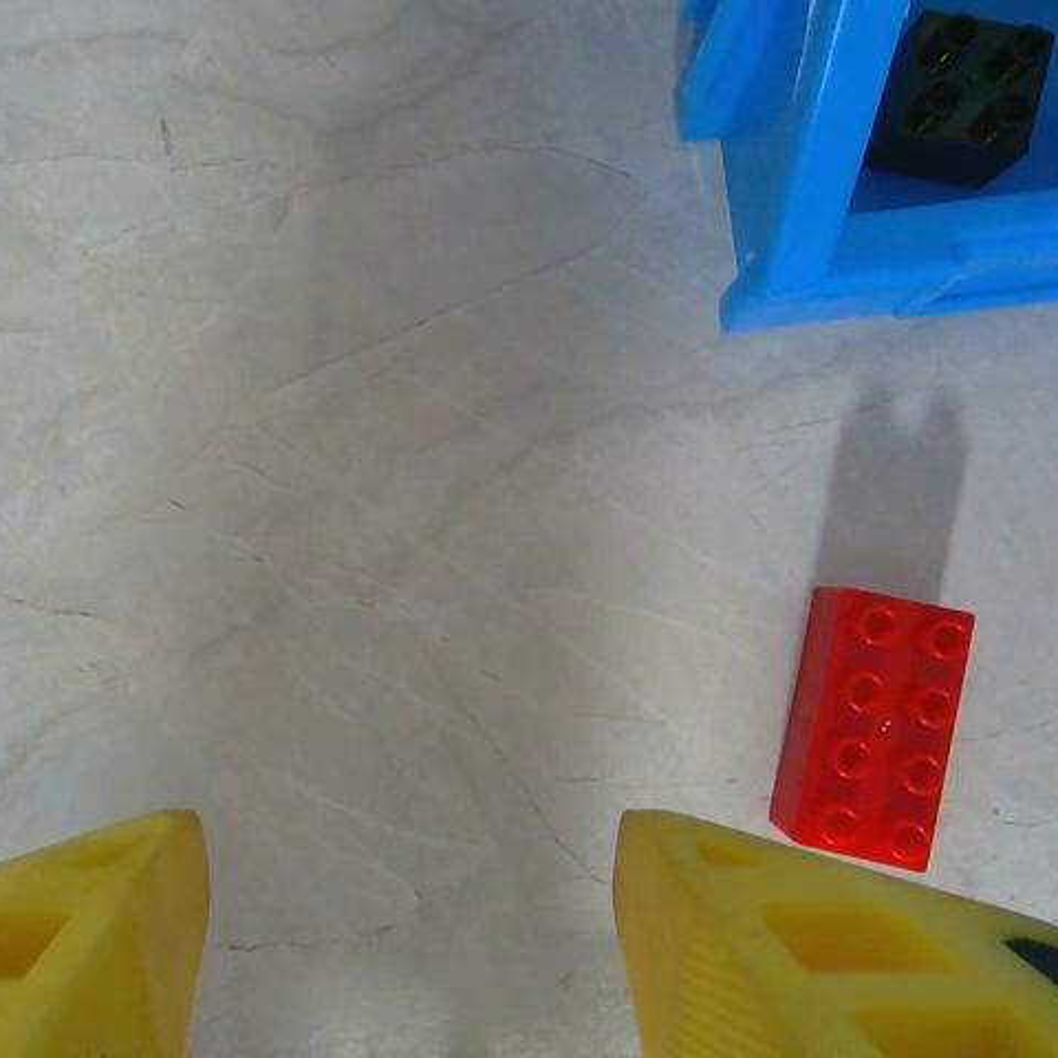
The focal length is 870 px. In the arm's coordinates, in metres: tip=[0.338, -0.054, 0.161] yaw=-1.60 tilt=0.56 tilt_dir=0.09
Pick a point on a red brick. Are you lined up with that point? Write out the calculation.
Red brick: at (871, 724)
Spot straight below the gripper: (444, 716)
Gap right in the image ≈ 0.102 m
Gap up in the image ≈ 0.000 m
Image right, in the arm's axes = (cos(yaw), sin(yaw)) = (cos(-1.60), sin(-1.60)) = (-0.029, -1.000)
Image up, in the arm's axes = (-sin(yaw), cos(yaw)) = (1.000, -0.029)
Move = gap right × image right + gap up × image up = 0.102 × (-0.029, -1.000) + 0.000 × (1.000, -0.029) = (-0.003, -0.102) m
New position = tip + move = (0.338, -0.054) + (-0.003, -0.102) = (0.335, -0.156) m
Distance to move = √((-0.003)² + (-0.102)²) = 0.102 m
Lined up (within 0.02 m)? 0.102 ≥ 0.02, so no
